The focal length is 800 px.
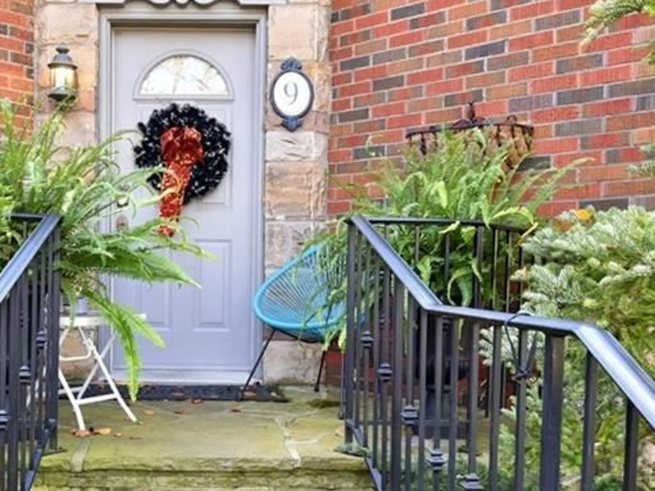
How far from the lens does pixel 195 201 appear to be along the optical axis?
440 centimetres

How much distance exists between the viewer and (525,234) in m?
3.19

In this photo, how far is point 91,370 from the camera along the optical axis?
11.5 ft

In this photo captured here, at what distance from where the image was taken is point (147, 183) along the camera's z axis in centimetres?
417

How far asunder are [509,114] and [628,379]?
300 cm

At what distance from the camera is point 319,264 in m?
3.61

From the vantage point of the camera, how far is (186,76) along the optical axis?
4481 millimetres

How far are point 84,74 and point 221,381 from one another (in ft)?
6.04

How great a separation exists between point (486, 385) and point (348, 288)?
3.08 feet

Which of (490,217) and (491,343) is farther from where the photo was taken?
(490,217)

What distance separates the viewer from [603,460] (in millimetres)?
2445

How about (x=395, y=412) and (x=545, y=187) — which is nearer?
(x=395, y=412)

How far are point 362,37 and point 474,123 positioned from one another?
0.88 metres

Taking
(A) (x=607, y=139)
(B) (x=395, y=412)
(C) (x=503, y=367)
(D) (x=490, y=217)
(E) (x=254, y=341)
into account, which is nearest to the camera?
(B) (x=395, y=412)

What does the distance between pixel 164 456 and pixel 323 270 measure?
1.21 m

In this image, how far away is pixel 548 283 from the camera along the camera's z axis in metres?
2.18

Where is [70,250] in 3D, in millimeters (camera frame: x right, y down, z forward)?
(-921, 15, 2785)

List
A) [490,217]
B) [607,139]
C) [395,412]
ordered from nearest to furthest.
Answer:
[395,412] → [490,217] → [607,139]

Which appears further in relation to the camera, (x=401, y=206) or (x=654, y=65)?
(x=401, y=206)

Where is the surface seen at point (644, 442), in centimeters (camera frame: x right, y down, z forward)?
(106, 67, 284)

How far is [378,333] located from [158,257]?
91 cm

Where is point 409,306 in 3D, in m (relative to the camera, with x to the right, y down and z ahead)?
(0.21, 0.17, 2.17)

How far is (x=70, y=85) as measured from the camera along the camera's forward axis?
164 inches
